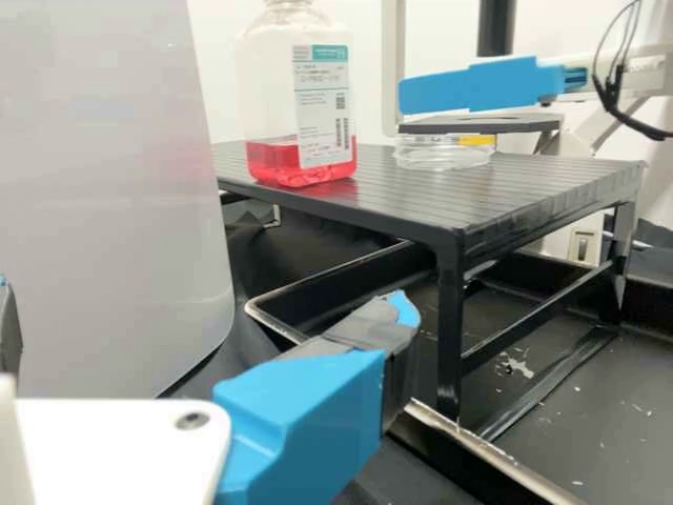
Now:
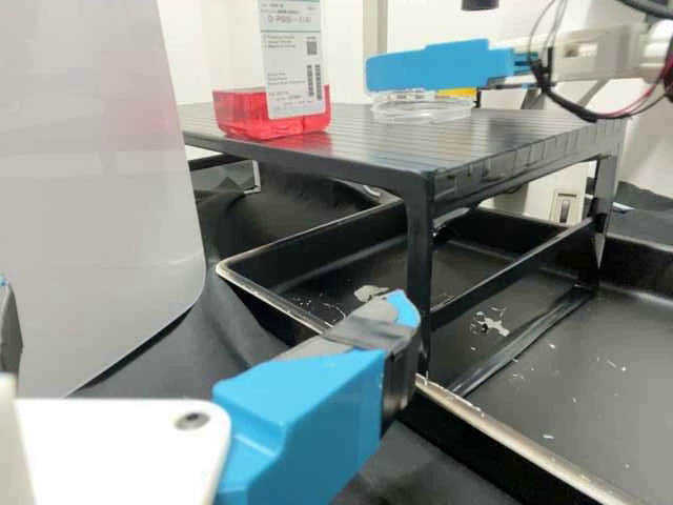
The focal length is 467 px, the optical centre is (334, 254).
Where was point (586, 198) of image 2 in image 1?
[604, 235]
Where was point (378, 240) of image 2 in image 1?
[398, 277]
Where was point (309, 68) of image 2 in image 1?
[338, 121]
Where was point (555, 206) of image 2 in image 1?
[573, 244]
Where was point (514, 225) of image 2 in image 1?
[537, 266]
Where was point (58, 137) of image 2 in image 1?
[109, 190]
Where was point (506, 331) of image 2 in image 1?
[530, 373]
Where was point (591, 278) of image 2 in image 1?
[612, 319]
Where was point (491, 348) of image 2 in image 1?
[517, 391]
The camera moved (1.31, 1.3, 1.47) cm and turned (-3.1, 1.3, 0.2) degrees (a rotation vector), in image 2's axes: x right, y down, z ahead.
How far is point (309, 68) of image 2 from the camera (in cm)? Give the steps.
Same point in image 1: (338, 121)
Lens distortion: small
Without the rotation = (338, 121) rotated by (3.1, -1.3, -0.2) degrees = (327, 93)
Shift in y = 93 − 68 = 25 px
Pixels from centre = 93 − 254 = -161 px
Depth = (focal length × move down − pixels from centre × move ahead) ÷ shift = (467 × 1.3 − (-161) × 1.47) ÷ 25 = (607.1 − (-236.67)) ÷ 25 = 843.77 ÷ 25 = 33.8 cm
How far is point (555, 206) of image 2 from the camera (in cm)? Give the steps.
Same point in image 1: (573, 244)
Lens distortion: small
Without the rotation = (573, 244) rotated by (3.1, -1.3, -0.2) degrees = (560, 218)
Shift in y = 218 − 206 = 12 px
Pixels from centre = 218 − 254 = -36 px
Depth = (focal length × move down − pixels from centre × move ahead) ÷ shift = (467 × 1.3 − (-36) × 1.47) ÷ 12 = (607.1 − (-52.92)) ÷ 12 = 660.02 ÷ 12 = 55.0 cm
